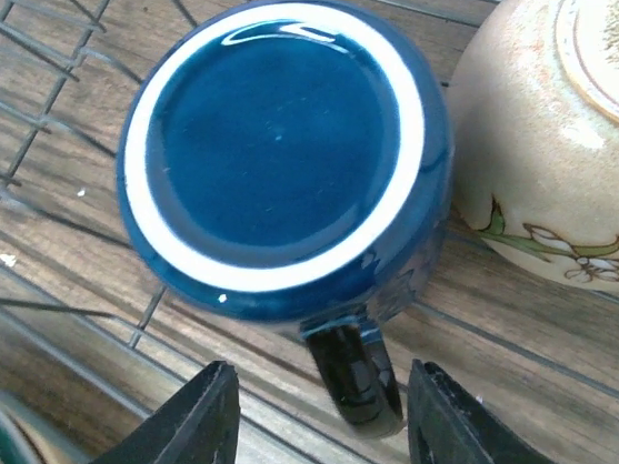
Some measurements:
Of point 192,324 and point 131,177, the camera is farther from point 192,324.
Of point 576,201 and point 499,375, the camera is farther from point 499,375.
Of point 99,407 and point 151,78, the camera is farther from point 99,407.
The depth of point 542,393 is 16.7 cm.
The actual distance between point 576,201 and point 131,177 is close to 11.3 cm.
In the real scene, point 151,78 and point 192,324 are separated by 12.6 cm, point to point.
